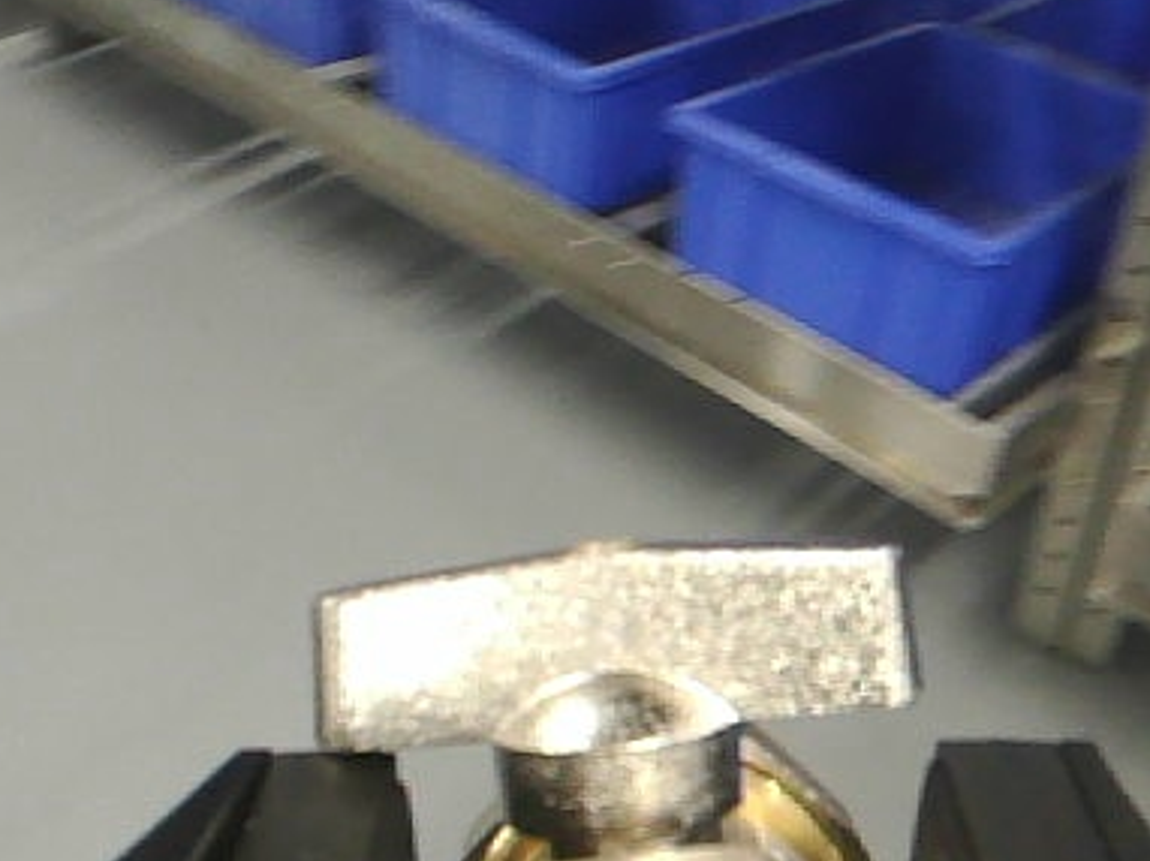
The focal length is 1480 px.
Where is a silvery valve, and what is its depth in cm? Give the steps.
Position in the image: (609, 669)
Edge pixels: (598, 545), (632, 844)
Apparent size = √((632 - 598)² + (844 - 545)²) = 301 px
True size ≈ 2.5 cm
Depth = focal length × true size / apparent size = 1480 × 2.5 / 301 = 12.3 cm
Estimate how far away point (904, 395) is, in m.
1.283
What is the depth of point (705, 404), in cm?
178.8
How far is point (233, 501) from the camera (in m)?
1.641
